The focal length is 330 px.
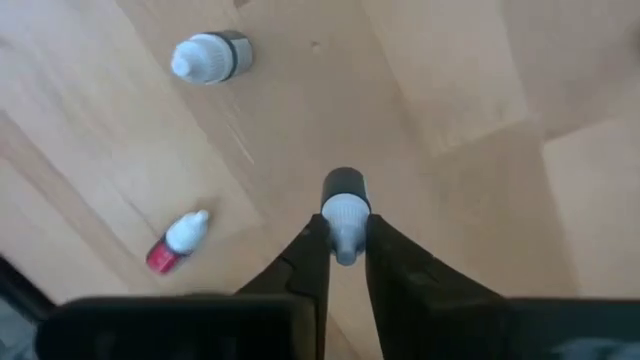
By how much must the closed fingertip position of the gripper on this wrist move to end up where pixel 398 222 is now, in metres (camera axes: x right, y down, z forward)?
(0.031, 0.005, 0.060)

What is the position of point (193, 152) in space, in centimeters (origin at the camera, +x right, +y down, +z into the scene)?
(-6.4, -1.3, 16.5)

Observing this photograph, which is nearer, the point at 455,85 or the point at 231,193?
the point at 455,85

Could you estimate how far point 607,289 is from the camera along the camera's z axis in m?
0.173

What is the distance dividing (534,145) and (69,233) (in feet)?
0.864

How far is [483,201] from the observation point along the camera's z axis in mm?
159

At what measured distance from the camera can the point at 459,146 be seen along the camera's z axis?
0.149m

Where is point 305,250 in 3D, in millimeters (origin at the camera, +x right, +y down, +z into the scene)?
(-3, 17, 76)

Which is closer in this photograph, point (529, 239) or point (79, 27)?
point (79, 27)

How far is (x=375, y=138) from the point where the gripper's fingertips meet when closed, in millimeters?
59

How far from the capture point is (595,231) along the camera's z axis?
0.524ft

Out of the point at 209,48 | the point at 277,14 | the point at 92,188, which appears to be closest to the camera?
the point at 209,48

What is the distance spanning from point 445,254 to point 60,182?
0.723 feet

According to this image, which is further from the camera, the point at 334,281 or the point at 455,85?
the point at 334,281

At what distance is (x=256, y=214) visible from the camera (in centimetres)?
17.7

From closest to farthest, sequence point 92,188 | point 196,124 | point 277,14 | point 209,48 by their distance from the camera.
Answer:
point 209,48 → point 277,14 → point 196,124 → point 92,188

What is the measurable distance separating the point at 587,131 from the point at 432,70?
74mm

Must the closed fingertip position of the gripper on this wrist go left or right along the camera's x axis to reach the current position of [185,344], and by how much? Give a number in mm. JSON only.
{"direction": "left", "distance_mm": 25}

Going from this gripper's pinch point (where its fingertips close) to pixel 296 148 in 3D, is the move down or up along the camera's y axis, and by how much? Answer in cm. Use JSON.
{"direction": "up", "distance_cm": 3.3}

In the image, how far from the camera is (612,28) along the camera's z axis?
123mm

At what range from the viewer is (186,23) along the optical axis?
0.456 feet

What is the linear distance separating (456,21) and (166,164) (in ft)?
0.499

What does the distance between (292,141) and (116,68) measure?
9.0 centimetres

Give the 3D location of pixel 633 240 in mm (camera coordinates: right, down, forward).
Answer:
(157, 31, 160)

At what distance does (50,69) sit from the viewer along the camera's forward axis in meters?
0.154

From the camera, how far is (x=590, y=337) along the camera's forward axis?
1.36 inches

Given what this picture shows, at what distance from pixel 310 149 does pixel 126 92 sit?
9.3cm
